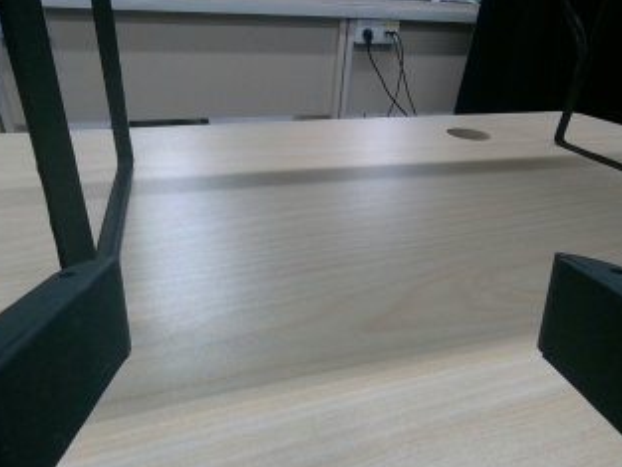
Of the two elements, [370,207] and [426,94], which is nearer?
[370,207]

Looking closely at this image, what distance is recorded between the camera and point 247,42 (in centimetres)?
143.6

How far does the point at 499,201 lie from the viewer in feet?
1.281

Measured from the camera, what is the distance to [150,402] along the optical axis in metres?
0.174

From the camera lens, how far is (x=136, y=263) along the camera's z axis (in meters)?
0.265

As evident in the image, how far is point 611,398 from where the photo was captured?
0.268 feet

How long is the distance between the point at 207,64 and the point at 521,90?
1.017 meters

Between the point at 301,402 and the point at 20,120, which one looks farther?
the point at 20,120

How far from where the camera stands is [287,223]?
32.4 centimetres

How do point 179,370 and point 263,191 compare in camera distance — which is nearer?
point 179,370

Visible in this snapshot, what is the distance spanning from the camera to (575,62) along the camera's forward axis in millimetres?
1257

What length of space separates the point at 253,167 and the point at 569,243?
0.909 ft

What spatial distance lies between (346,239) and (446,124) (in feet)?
1.273

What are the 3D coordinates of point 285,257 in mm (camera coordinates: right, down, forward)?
(-17, 16, 282)

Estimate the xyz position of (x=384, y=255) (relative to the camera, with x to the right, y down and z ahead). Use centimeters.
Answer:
(4.9, 1.5, 29.3)

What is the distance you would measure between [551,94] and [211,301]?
4.748 feet

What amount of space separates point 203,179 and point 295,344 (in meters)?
0.225

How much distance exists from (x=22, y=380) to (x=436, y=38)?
1796 millimetres

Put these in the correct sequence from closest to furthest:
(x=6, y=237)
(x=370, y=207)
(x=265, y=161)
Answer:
(x=6, y=237)
(x=370, y=207)
(x=265, y=161)

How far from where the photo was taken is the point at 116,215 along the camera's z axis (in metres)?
0.313

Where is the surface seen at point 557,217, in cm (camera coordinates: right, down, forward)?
(20.9, -1.3, 37.2)

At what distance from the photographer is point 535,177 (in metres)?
0.451

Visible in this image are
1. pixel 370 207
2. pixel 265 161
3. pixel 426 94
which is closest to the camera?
pixel 370 207
